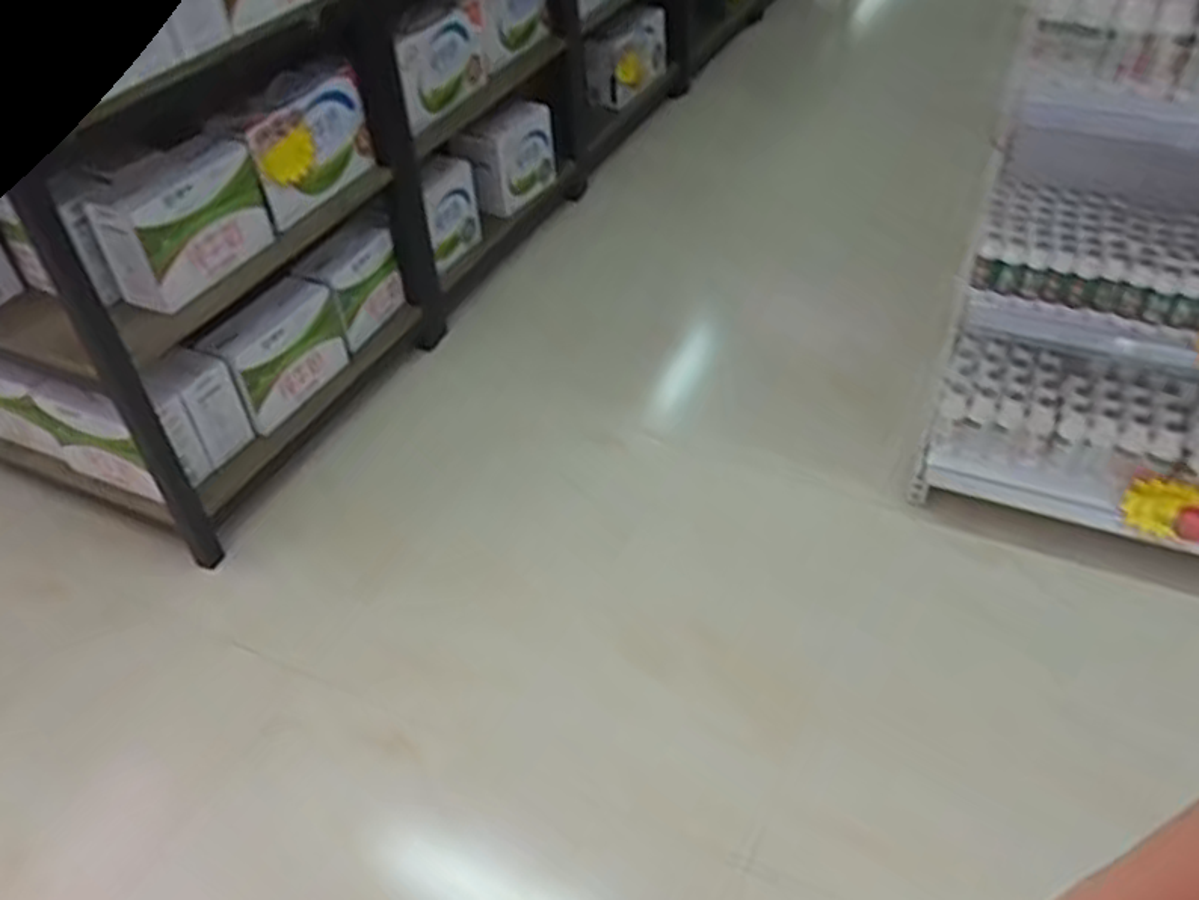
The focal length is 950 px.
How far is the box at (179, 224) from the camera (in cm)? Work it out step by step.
Edges: (102, 255), (259, 183)
Actual span ≈ 30.1 cm
Span in the image = √((259 - 102)² + (255 - 183)²) = 173 px
Distance = focal length · actual span / span in the image = 950 · 30.1 / 173 = 165.3 cm
